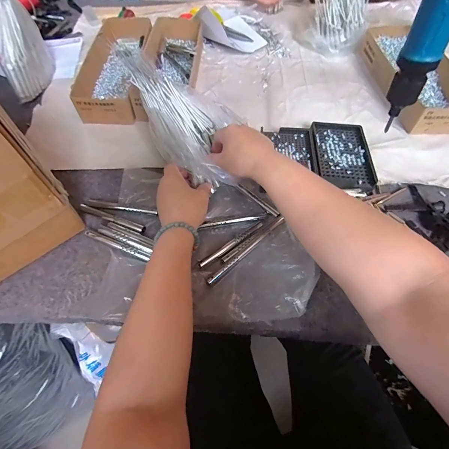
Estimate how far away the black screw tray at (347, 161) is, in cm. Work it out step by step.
Edges: (344, 124), (344, 189)
Real span ≈ 10.9 cm
Span in pixels = 189 - 124 = 65 px
Focal length ≈ 280 px
Depth = focal length * real span / span in pixels = 280 * 10.9 / 65 = 47.0 cm
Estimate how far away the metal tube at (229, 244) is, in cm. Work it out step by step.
Edges: (199, 267), (262, 223)
Real span ≈ 10.9 cm
Span in pixels = sqrt((262 - 199)^2 + (267 - 223)^2) = 77 px
Depth = focal length * real span / span in pixels = 280 * 10.9 / 77 = 39.6 cm
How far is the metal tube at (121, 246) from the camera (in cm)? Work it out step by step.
Edges: (85, 230), (149, 259)
Real span ≈ 9.7 cm
Span in pixels = sqrt((149 - 85)^2 + (259 - 230)^2) = 70 px
Depth = focal length * real span / span in pixels = 280 * 9.7 / 70 = 38.8 cm
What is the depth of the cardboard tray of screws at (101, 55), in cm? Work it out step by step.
Edges: (116, 17), (98, 124)
Real span ≈ 22.3 cm
Span in pixels = sqrt((116 - 98)^2 + (124 - 17)^2) = 109 px
Depth = focal length * real span / span in pixels = 280 * 22.3 / 109 = 57.3 cm
